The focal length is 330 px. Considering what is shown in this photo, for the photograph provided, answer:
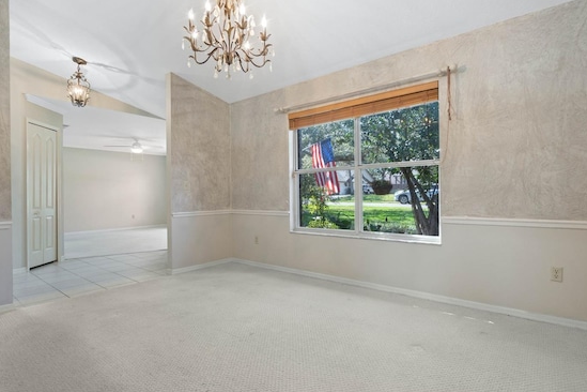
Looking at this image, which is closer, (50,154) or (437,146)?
(437,146)

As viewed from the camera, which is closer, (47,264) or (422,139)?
(422,139)

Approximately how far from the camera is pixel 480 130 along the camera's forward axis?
287 cm

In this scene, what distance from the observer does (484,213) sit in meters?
2.87

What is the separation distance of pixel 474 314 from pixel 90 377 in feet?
9.32

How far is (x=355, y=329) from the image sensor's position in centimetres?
252

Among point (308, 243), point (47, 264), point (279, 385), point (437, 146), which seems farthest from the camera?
point (47, 264)

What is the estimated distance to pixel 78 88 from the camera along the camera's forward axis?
15.2 feet

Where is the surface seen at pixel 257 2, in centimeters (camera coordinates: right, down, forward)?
(-34, -181, 307)

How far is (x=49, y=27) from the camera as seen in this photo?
12.3 feet

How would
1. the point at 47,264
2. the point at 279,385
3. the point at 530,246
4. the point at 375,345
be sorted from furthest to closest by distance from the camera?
1. the point at 47,264
2. the point at 530,246
3. the point at 375,345
4. the point at 279,385

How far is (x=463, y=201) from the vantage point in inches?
118

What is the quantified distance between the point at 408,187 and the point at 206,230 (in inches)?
114

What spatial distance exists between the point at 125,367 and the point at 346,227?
2657mm

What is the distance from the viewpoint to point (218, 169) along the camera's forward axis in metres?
4.96

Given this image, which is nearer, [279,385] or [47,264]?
[279,385]

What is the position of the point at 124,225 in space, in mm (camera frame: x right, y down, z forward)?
(-4976, 865, 9844)

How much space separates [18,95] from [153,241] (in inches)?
145

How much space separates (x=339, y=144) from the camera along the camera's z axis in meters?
4.02

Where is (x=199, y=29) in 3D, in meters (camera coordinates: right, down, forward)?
(-1.01, -1.79, 3.55)

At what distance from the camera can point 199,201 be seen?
472cm

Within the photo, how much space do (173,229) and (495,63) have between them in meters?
4.04

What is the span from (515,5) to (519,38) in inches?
9.8
